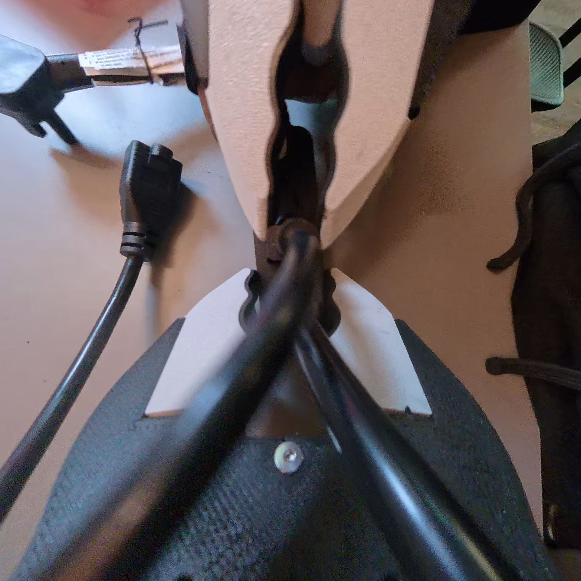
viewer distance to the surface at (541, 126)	1186 mm.
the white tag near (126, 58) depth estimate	131 mm.
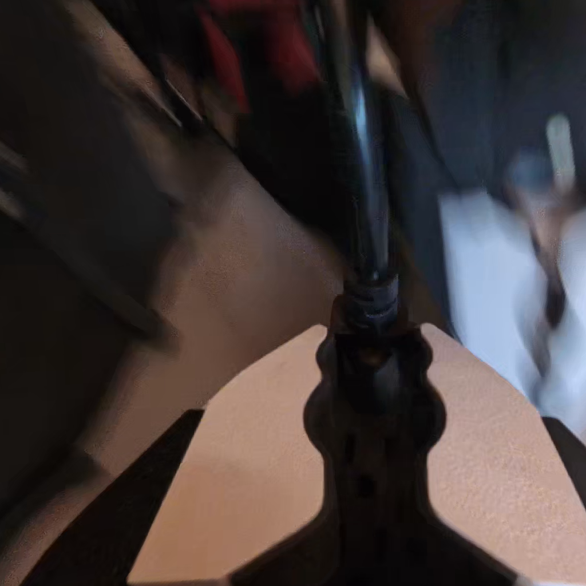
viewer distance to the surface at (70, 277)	219 mm.
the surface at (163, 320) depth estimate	256 mm.
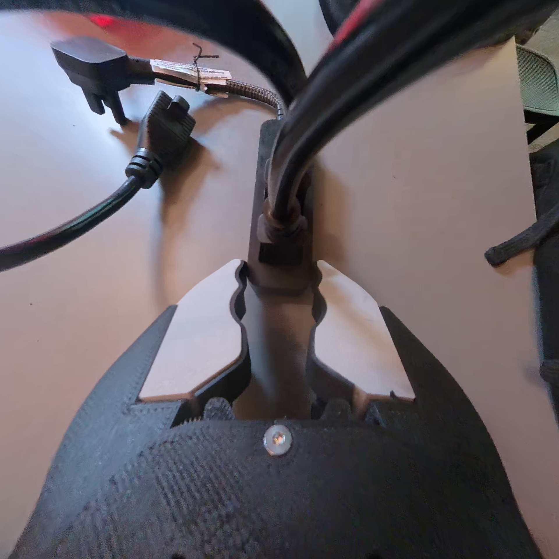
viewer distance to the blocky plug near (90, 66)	146 mm.
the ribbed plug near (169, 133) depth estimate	162 mm.
